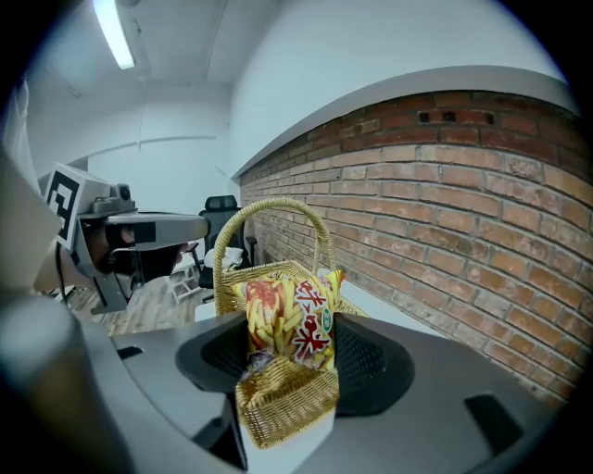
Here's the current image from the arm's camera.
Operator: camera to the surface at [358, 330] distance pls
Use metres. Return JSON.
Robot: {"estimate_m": 0.063}
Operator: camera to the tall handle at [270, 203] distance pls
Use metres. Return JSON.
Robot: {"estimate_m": 0.127}
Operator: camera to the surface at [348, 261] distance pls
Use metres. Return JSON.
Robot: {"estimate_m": 0.581}
